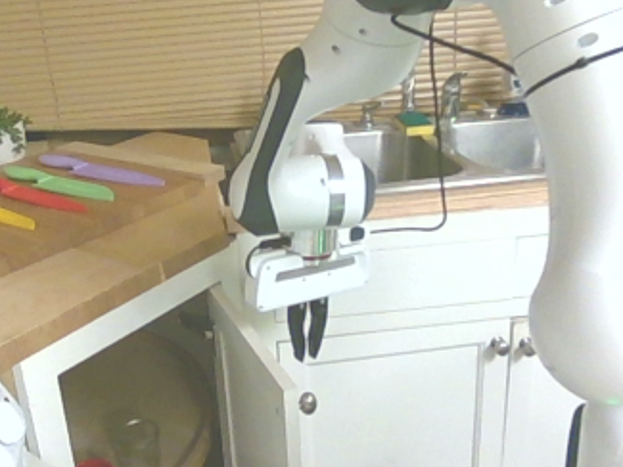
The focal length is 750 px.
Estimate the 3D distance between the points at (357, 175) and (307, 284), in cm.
20.9
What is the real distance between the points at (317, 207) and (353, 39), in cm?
23.6
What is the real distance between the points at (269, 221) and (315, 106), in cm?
16.8
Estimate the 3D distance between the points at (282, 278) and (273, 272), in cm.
2.0
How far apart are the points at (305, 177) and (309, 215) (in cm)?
4.7
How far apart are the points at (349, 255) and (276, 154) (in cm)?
29.8
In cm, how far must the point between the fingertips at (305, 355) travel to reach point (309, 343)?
1.8
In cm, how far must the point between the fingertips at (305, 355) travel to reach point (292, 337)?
3.9
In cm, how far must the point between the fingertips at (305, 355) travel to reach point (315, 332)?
4.0
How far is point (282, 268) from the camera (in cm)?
104.2
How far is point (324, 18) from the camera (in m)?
0.772
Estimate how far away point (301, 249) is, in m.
1.033
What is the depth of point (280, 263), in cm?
103.4
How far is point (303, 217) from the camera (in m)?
0.918
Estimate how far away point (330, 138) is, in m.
0.977
